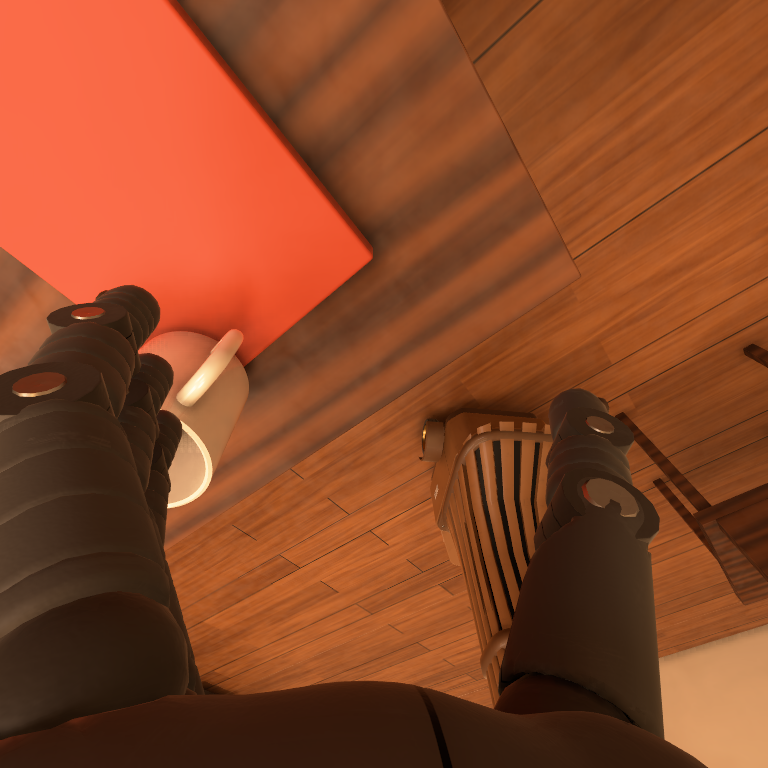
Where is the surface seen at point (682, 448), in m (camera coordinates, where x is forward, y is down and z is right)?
(1.406, 0.237, 1.097)

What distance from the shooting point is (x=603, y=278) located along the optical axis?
1.06m

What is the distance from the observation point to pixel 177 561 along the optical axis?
1683 millimetres

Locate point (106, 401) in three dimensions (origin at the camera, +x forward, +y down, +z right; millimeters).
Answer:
(71, 3, -51)

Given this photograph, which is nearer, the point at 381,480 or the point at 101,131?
the point at 101,131

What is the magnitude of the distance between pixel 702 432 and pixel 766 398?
0.21 metres

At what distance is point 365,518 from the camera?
1565 millimetres

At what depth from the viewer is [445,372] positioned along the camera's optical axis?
120.8 centimetres

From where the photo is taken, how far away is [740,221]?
991mm

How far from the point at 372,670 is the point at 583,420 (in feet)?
9.07

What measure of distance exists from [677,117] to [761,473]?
1389 millimetres

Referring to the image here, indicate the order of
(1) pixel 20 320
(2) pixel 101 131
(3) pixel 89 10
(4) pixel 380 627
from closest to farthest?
(3) pixel 89 10 → (2) pixel 101 131 → (1) pixel 20 320 → (4) pixel 380 627

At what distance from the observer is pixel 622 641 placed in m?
0.06

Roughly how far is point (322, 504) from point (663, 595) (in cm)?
180.8

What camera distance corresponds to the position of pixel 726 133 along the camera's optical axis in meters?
0.89

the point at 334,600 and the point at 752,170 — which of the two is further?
the point at 334,600

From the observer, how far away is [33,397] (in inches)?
2.48

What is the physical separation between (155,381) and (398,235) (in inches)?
8.47

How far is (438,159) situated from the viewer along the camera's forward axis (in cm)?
25.9

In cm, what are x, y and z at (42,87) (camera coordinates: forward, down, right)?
(21.2, -16.4, -18.9)

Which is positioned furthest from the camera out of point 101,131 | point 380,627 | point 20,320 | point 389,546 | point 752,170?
point 380,627

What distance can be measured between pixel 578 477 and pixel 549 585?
3.2cm

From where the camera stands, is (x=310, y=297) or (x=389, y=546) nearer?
(x=310, y=297)
